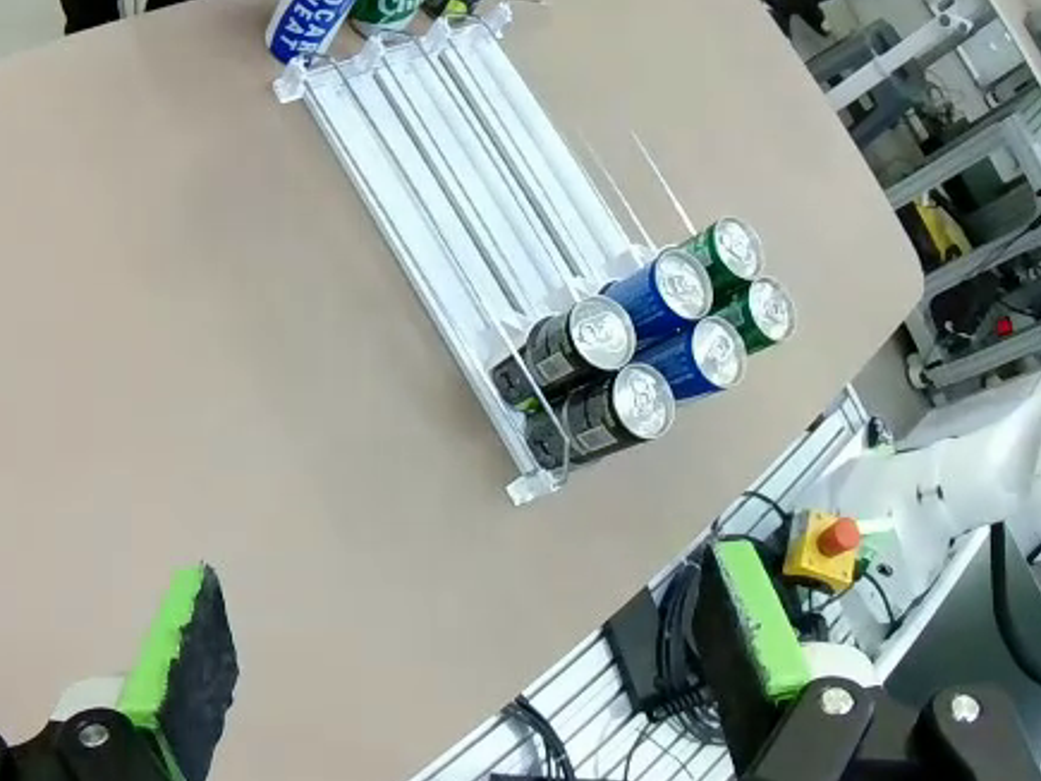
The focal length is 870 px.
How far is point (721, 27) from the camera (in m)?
0.953
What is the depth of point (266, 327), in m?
0.603
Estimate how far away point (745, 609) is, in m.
0.111
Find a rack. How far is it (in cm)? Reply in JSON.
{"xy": [486, 207], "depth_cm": 70.7}
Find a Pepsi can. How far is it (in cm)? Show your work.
Location: (699, 362)
Endpoints: (680, 333), (709, 391)
Span in pixels = sqrt((709 - 680)**2 + (391 - 333)**2) = 65 px
True span ~ 4.5 cm
Depth = focal length * true span / span in pixels = 870 * 4.5 / 65 = 60.2 cm
